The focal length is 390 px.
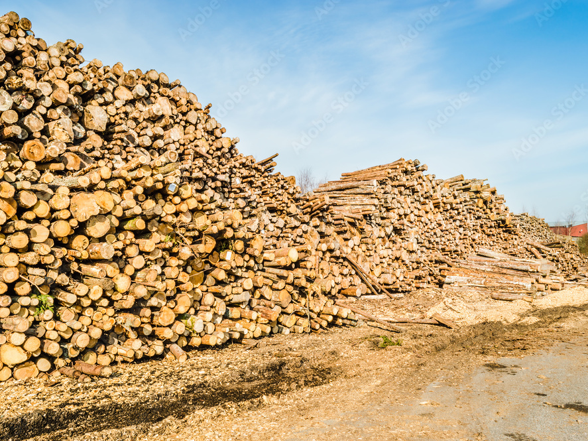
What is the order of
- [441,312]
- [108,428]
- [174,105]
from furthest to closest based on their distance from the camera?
[441,312], [174,105], [108,428]

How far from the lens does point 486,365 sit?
5087 millimetres

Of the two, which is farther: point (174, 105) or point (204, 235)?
point (174, 105)

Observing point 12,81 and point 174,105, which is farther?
point 174,105

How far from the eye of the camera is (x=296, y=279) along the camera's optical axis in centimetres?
657

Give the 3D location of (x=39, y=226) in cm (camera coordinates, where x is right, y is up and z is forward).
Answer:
(-265, -6, 401)

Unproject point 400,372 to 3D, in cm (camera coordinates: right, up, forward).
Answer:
(130, -186, 484)

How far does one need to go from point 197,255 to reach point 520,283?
8.60 meters

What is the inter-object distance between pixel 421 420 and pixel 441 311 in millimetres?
5151

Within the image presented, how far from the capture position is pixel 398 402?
3.89 m

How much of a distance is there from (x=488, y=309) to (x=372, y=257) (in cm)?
266

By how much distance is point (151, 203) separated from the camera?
15.4 ft

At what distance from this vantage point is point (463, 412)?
143 inches

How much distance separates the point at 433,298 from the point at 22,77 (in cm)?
888

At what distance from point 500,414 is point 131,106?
5.96m

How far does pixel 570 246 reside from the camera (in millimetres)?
21774

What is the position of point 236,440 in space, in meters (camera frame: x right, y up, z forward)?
(-0.46, -1.74, 3.09)

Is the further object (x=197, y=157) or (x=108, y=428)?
(x=197, y=157)

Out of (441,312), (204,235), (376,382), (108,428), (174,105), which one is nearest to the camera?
(108,428)

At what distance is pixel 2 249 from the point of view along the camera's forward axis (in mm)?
3844

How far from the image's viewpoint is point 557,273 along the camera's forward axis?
14271mm

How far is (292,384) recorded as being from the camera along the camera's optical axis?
4.34 meters

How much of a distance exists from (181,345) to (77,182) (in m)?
2.39
